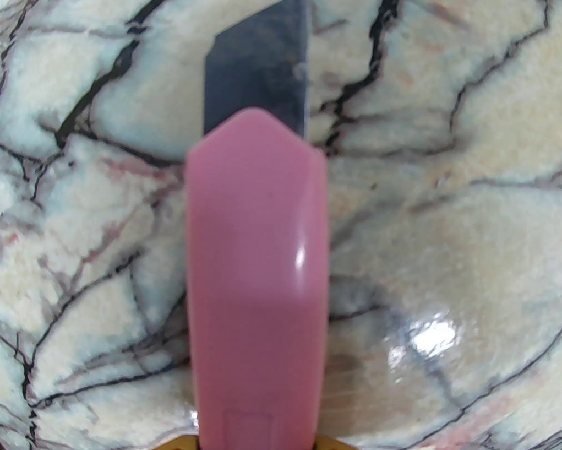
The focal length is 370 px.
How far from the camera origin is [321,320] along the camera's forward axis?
0.07 m

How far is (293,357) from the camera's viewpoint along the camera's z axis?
6.5 centimetres

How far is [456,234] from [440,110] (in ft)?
0.10

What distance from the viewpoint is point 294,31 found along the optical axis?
0.08m

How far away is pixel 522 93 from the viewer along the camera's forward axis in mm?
80

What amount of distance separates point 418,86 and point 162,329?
0.09m

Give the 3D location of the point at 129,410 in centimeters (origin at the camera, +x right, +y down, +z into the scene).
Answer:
(-4.8, 6.0, 10.1)

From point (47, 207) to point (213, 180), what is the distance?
0.07m

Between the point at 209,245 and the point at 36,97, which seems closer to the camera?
the point at 209,245

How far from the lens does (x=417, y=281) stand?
89 millimetres

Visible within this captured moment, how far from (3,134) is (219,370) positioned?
3.91 inches

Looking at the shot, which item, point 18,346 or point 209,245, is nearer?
point 209,245

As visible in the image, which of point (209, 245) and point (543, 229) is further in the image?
point (543, 229)

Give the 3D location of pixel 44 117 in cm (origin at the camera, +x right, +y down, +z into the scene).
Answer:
(-6.9, -3.3, 8.9)

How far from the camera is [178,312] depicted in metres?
0.09

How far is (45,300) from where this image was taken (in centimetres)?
9.7

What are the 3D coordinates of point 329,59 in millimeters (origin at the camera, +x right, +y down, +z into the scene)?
(12, -40, 83)

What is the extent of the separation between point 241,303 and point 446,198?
0.188 ft

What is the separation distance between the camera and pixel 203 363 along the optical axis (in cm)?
6.7

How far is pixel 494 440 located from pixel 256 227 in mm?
116

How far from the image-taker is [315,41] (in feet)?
0.27
